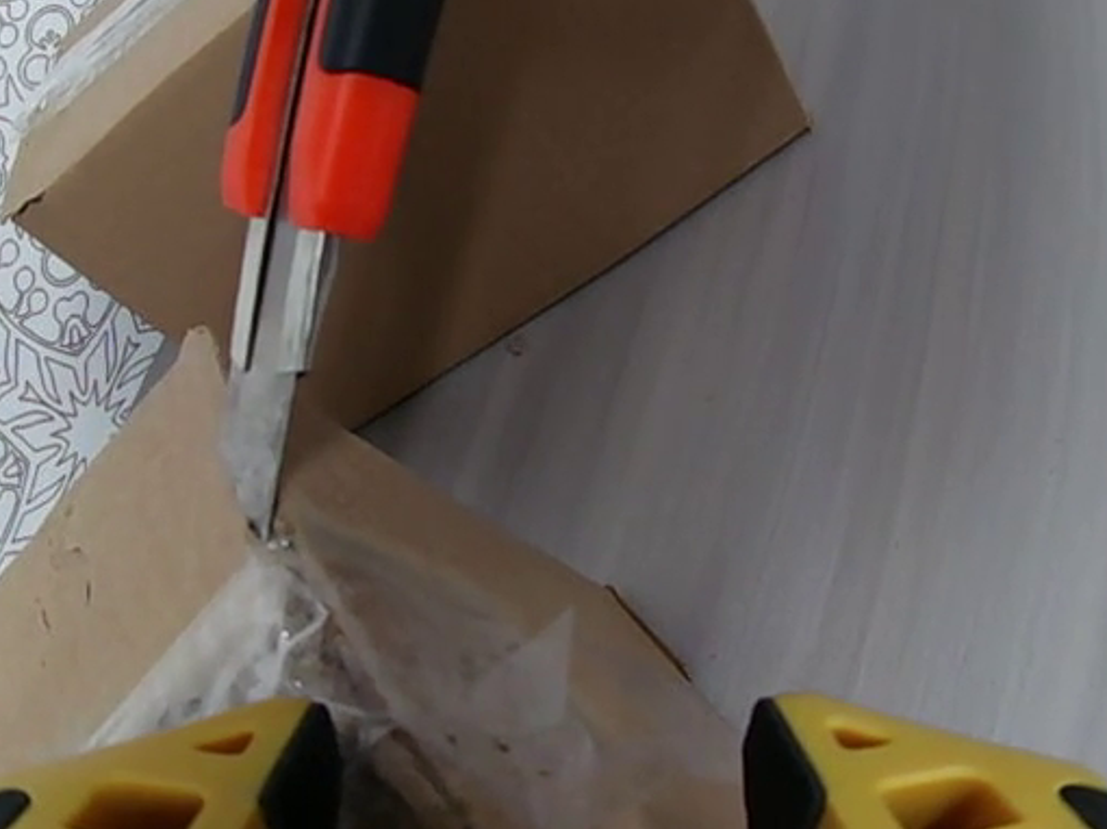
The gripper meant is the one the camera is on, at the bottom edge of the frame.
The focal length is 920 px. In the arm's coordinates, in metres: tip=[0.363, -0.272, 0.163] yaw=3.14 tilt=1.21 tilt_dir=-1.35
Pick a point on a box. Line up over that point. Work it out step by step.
Box: at (44, 645)
Where the gripper would land: (847, 815)
Error right in the image ≈ -0.101 m
Error up in the image ≈ 0.019 m
Image right, in the arm's axes = (cos(yaw), sin(yaw)) = (cos(3.14), sin(3.14)) = (-1.000, 0.002)
Image up, in the arm's axes = (-sin(yaw), cos(yaw)) = (-0.002, -1.000)
Move = error right × image right + error up × image up = -0.101 × (-1.000, 0.002) + 0.019 × (-0.002, -1.000) = (0.101, -0.019) m
Goal = tip + move = (0.363, -0.272) + (0.101, -0.019) = (0.464, -0.291) m
Distance to move = √(0.101² + (-0.019)²) = 0.103 m
Lined up before the move (within 0.02 m)? 0.103 ≥ 0.02, so no
